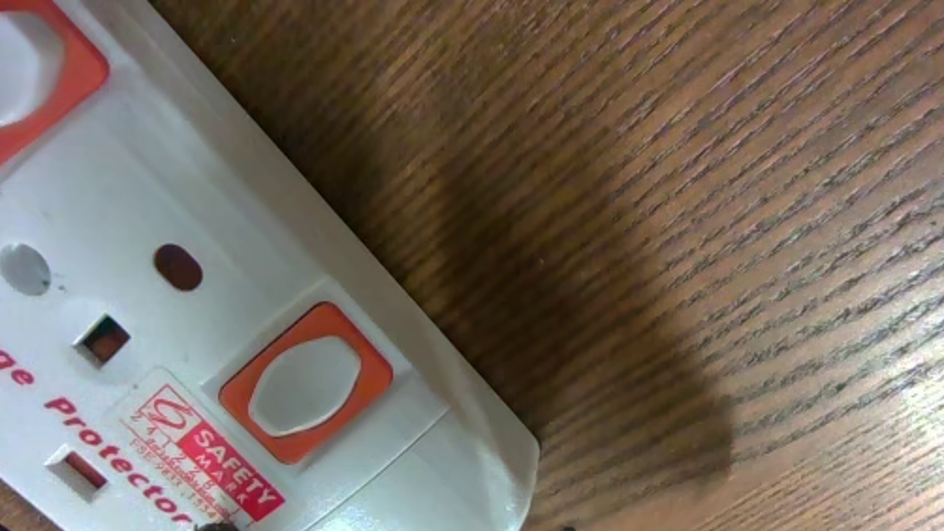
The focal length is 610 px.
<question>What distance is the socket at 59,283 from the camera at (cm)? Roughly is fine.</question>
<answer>9 centimetres</answer>
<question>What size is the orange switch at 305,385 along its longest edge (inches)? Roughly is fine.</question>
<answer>1 inch</answer>
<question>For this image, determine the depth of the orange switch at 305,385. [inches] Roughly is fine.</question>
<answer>4 inches</answer>
